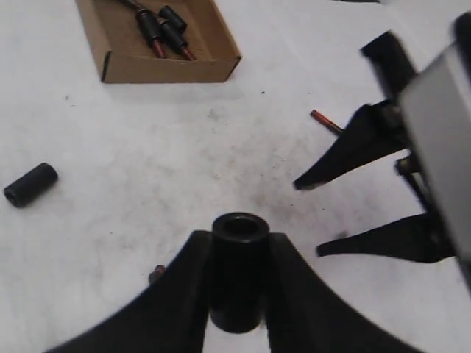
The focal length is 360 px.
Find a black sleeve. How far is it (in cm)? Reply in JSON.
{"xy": [237, 290], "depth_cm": 10.8}
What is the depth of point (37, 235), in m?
0.260
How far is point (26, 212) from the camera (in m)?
0.265
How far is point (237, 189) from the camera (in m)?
0.360
